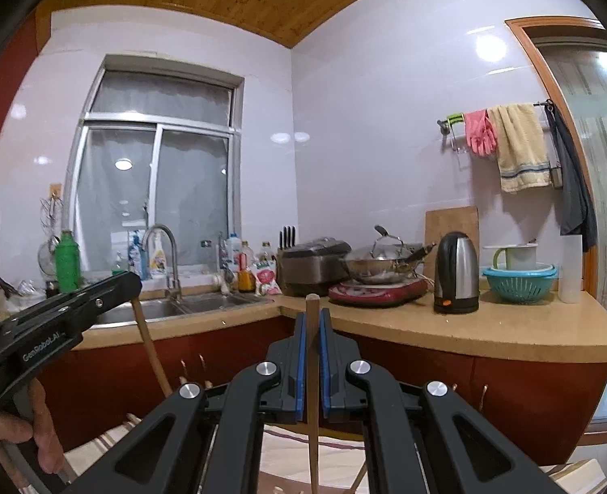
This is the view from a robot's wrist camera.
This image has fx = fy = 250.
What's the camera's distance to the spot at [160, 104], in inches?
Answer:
around 51.5 in
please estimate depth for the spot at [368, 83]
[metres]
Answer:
around 1.228 m
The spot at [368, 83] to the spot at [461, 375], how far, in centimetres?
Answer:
around 151.4 cm
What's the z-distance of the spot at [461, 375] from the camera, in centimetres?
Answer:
around 41.4 cm
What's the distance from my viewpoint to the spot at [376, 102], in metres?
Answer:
around 1.199 m
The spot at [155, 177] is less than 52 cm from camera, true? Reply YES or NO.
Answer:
NO
